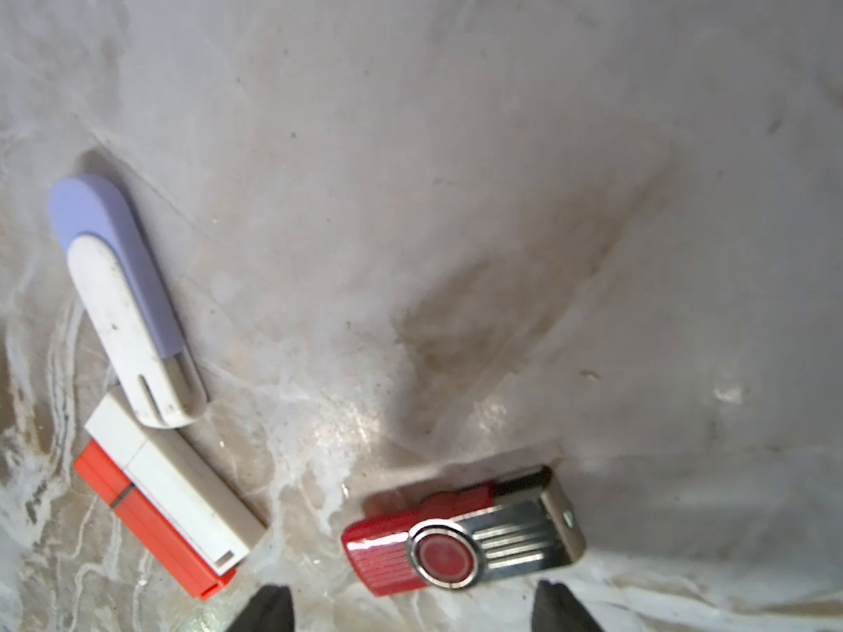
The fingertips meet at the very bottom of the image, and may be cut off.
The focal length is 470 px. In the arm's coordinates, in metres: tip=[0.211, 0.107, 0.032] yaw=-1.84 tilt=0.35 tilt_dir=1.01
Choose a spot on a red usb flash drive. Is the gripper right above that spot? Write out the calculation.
Red usb flash drive: pixel (451, 540)
Spot straight below the gripper: (433, 570)
Gap right in the image ~ 0.004 m
Gap up in the image ~ 0.008 m
Image right, in the arm's axes = (cos(yaw), sin(yaw)) = (cos(-1.84), sin(-1.84)) = (-0.266, -0.964)
Image up, in the arm's axes = (-sin(yaw), cos(yaw)) = (0.964, -0.266)
Move = gap right * image right + gap up * image up = 0.004 * (-0.266, -0.964) + 0.008 * (0.964, -0.266) = (0.007, -0.006) m
New position = tip + move = (0.211, 0.107) + (0.007, -0.006) = (0.218, 0.101) m
Distance to move = sqrt(0.007**2 + (-0.006)**2) = 0.009 m
Lined up (within 0.02 m)? 0.009 < 0.02, so yes
